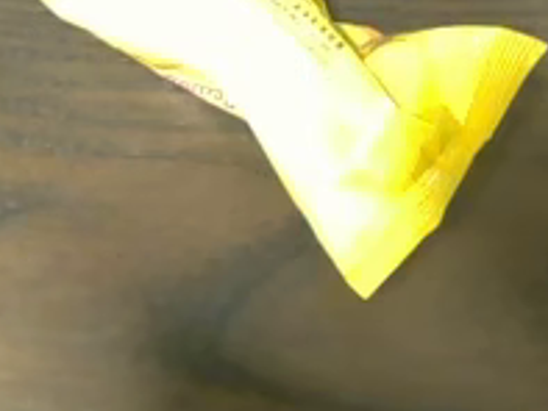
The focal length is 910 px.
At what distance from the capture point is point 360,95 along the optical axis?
0.189m

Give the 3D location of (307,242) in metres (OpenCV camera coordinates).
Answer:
(0.007, 0.009, 0.218)

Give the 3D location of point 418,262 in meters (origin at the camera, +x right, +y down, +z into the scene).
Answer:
(0.034, 0.014, 0.218)

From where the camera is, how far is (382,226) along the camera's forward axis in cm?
19.3

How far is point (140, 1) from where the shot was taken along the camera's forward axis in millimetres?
221

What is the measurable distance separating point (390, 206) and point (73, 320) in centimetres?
7.7

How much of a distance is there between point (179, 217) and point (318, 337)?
0.145 feet

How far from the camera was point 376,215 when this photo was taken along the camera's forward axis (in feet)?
0.632

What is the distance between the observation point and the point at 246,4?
0.674 ft

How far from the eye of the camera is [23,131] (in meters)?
0.226

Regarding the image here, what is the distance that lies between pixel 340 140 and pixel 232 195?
0.041m

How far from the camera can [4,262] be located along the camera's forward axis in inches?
8.34

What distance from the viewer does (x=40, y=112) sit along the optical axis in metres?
0.229

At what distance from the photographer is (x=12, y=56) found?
23.5cm

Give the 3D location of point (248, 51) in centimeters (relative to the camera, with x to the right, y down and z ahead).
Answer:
(-0.6, -3.4, 20.3)
